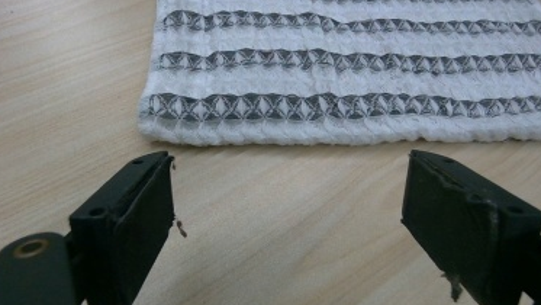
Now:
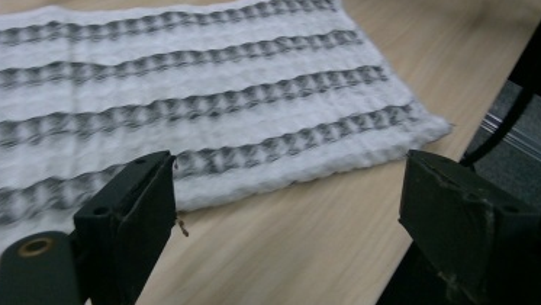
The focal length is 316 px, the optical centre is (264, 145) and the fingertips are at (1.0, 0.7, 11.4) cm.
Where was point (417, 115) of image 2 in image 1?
out of view
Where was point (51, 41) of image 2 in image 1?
out of view
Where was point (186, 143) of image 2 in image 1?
[417, 90]
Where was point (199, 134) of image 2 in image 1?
[427, 85]
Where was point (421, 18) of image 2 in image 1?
out of view
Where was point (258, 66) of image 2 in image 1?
[467, 41]
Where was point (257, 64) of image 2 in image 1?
[465, 39]
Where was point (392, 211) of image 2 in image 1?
out of view
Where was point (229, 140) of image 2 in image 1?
[452, 94]
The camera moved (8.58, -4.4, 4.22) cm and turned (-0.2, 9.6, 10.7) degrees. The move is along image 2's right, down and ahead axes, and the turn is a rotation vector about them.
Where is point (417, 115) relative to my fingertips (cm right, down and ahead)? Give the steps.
Match in image 1: out of view, so can't triangulate
Estimated depth ≈ 17.7 cm
Right of the camera = (x − centre x) × depth ÷ focal length = (417 − 264) × 17.7 ÷ 316 = 8.6 cm
Down from the camera = (y − centre y) × depth ÷ focal length = (115 − 145) × 17.7 ÷ 316 = -1.7 cm
From the fingertips = (right, down, depth) − fingertips = (8.6, -1.7, 17.7) − (1.0, 0.7, 11.4) = (7.6, -2.4, 6.3) cm
Between the fingers? no
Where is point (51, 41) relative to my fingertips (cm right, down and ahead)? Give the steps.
Match in image 1: out of view, so can't triangulate
Estimated depth ≈ 17.4 cm
Right of the camera = (x − centre x) × depth ÷ focal length = (51 − 264) × 17.4 ÷ 316 = -11.7 cm
Down from the camera = (y − centre y) × depth ÷ focal length = (41 − 145) × 17.4 ÷ 316 = -5.7 cm
From the fingertips = (right, down, depth) − fingertips = (-11.7, -5.7, 17.4) − (1.0, 0.7, 11.4) = (-12.7, -6.4, 6.0) cm
Between the fingers? no
